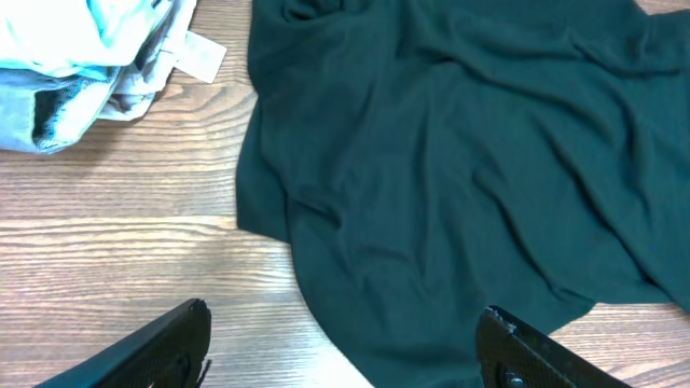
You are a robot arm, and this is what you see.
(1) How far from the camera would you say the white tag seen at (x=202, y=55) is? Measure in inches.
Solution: 12.8 inches from the camera.
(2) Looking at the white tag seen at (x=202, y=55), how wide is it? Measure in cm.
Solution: Around 3.4 centimeters across.
